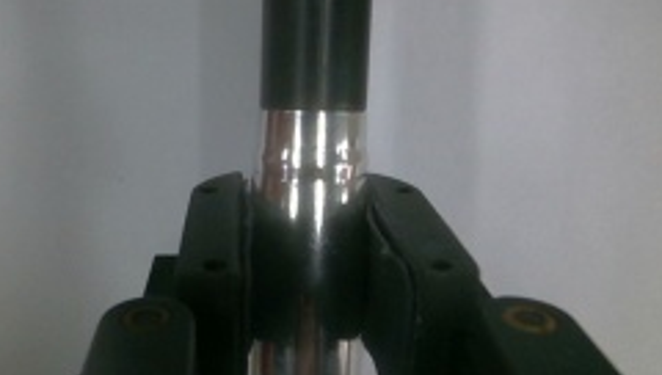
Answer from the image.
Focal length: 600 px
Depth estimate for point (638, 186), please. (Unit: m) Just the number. 0.159
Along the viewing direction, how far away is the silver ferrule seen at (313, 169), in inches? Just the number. 3.0
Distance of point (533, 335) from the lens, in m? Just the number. 0.066
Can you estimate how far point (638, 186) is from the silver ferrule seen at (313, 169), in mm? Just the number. 113
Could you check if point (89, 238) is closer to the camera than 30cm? Yep.
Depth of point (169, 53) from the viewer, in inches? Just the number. 5.6
